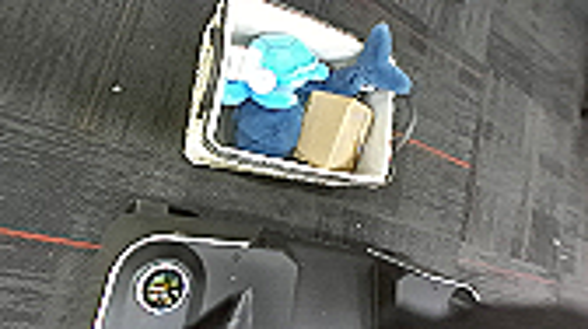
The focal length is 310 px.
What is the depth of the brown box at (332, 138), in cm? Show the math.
Actual size ≈ 13.4 cm
Edge pixels: (326, 169), (342, 97)
Size in the image = √((342 - 326)² + (169 - 97)²) = 74 px
Distance from the camera = focal length · actual size / size in the image = 310 · 13.4 / 74 = 56.1 cm
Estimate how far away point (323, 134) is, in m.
0.59
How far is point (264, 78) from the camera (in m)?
0.56
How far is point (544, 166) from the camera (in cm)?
125.4
